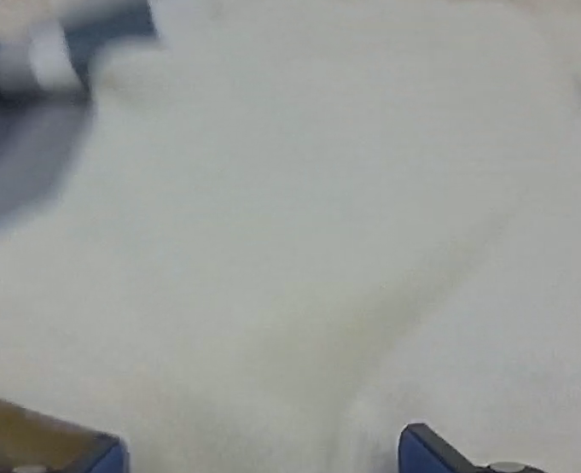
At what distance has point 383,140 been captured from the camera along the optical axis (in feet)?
1.293

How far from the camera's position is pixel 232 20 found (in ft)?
2.003

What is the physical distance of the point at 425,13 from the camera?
0.554 meters

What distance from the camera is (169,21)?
2.071ft

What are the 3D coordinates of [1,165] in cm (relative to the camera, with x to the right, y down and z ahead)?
(-22.2, -5.8, 45.0)

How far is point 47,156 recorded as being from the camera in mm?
449

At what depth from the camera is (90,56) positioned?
1.783ft

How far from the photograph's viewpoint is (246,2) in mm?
648

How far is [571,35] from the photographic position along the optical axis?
0.482m

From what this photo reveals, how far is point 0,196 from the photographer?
41.4 cm

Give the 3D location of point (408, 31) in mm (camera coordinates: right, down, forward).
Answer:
(103, -180, 527)

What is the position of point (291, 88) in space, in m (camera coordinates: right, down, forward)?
(0.001, -0.111, 0.466)
